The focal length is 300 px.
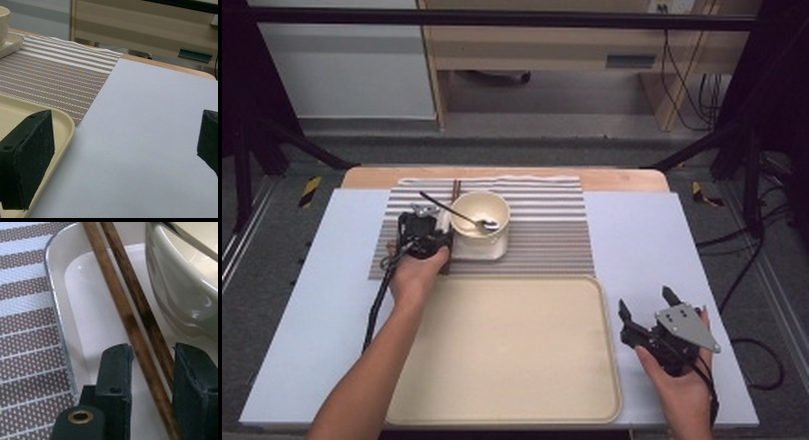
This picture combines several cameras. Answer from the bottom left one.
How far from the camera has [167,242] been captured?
0.09 metres

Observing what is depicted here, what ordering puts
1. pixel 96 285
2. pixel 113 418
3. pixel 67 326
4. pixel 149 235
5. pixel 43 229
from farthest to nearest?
pixel 43 229
pixel 96 285
pixel 67 326
pixel 149 235
pixel 113 418

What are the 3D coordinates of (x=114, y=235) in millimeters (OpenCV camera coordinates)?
(3, -52, 170)

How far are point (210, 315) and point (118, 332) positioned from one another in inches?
2.71

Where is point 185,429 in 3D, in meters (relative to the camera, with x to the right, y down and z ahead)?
(0.022, 0.028, 0.082)

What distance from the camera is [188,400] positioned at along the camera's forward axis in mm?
82

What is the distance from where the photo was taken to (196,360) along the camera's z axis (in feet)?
0.29

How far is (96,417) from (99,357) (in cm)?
7.5

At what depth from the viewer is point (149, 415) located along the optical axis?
126 millimetres

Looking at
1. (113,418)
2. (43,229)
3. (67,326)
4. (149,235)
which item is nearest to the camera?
(113,418)

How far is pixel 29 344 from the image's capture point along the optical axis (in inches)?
5.87

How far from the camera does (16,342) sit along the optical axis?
0.15 meters

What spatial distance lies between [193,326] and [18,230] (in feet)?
0.46

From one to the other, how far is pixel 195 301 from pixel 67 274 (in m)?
0.10

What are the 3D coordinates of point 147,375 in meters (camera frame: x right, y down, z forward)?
(0.014, 0.017, 0.111)

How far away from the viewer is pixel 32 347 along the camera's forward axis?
14.8cm

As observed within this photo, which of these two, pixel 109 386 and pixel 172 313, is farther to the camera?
pixel 172 313

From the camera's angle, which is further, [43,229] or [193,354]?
[43,229]

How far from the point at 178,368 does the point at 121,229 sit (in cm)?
12.3

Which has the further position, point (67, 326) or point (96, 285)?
point (96, 285)

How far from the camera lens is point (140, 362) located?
11.5 centimetres

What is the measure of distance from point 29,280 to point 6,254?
0.088 feet

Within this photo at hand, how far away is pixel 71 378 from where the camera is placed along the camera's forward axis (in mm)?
126
